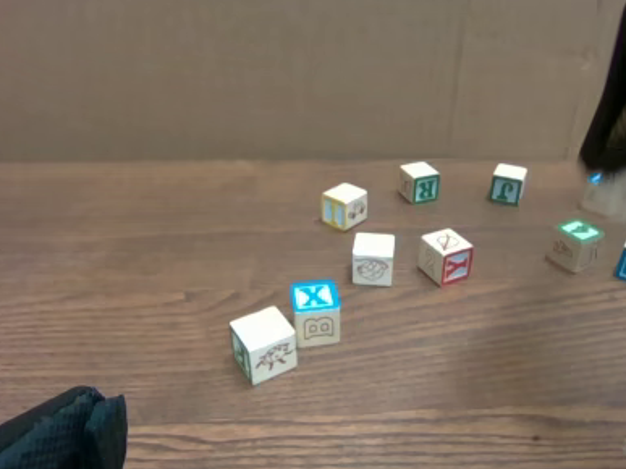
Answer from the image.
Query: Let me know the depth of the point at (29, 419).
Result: 84 mm
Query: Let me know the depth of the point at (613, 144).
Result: 226 mm
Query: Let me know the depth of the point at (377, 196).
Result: 535 mm
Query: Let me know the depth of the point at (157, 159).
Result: 640 mm
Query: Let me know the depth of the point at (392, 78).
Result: 575 mm
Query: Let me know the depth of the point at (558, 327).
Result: 356 mm
